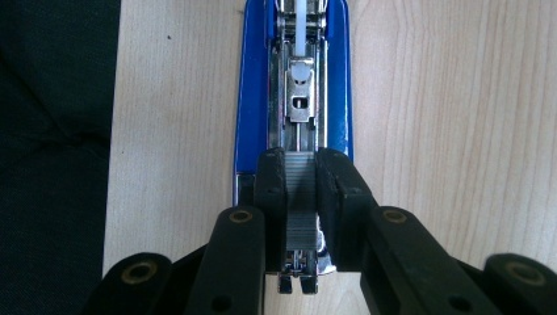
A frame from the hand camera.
### Please report the distance between the lens and the stapler at (x=254, y=99).
1: 0.035 m
2: 0.068 m
3: 0.250 m
4: 0.130 m
4

### How far do you reckon the point at (x=338, y=34) is from the stapler at (x=254, y=99)?
1: 0.019 m
2: 0.030 m
3: 0.011 m
4: 0.049 m
4

### The point at (x=467, y=92) and the point at (x=418, y=187): distance?
1: 0.092 m
2: 0.054 m
3: 0.159 m
2

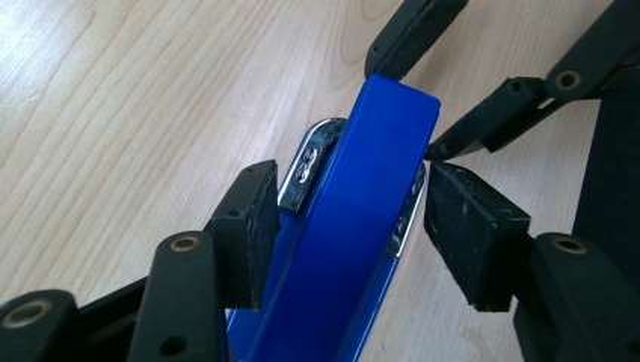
### Please report the distance between the lens and the glossy blue plastic stapler at (x=363, y=211).
1: 0.091 m
2: 0.609 m
3: 0.323 m
4: 0.171 m
1

### How far do you reckon the point at (x=586, y=204) is from the glossy blue plastic stapler at (x=363, y=211)?
1: 0.150 m
2: 0.282 m
3: 0.080 m
1

### The point at (x=402, y=178) and the point at (x=67, y=33): distance?
1: 0.182 m
2: 0.358 m
1

